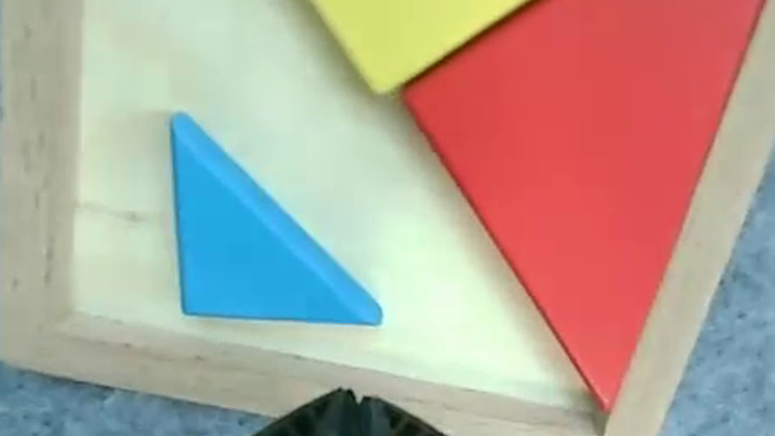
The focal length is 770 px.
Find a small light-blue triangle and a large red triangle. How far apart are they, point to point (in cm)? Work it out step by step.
Small light-blue triangle: pixel (248, 264), depth ≈ 13.5 cm
Large red triangle: pixel (572, 122), depth ≈ 12.1 cm
Gap across the image ≈ 5.8 cm
Depth gap = 13.5 − 12.1 = 1.4 cm
Straight-line distance = √(gap across the image² + depth gap²) = √(5.8² + 1.4²) = 6.0 cm
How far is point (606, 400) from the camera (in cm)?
14.1
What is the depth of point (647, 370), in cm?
13.8
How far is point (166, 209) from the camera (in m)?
0.14
